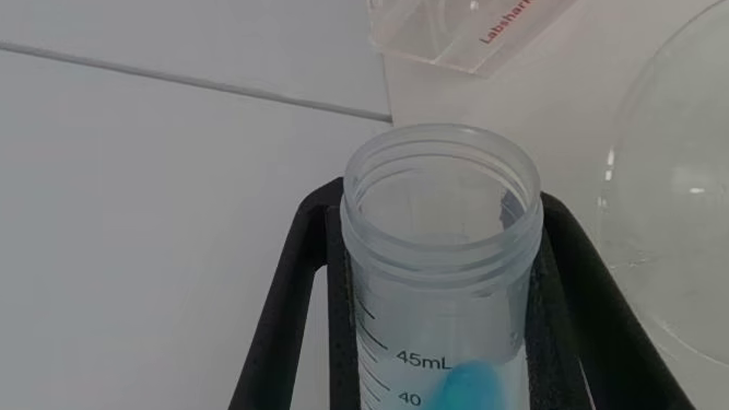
### What's the camera's distance to the surface at 128,218?
A: 0.153m
B: 0.366m
C: 0.567m
D: 0.236m
B

### Between the surface at 187,308 and the surface at 412,321, which is at greater depth?
A: the surface at 412,321
B: the surface at 187,308
B

### So how far away from us is the surface at 23,403 in this picture?
A: 0.168m
B: 0.303m
B

### Tell me the distance from the camera to the surface at 261,230.
A: 1.562m
B: 0.399m
C: 0.790m
B

### What is the distance between the camera and the surface at 220,171?
A: 0.185m
B: 0.405m
C: 0.884m
B

### Find the depth of the surface at 149,171.
A: 1.575m
B: 0.384m
C: 0.778m
D: 3.190m
B

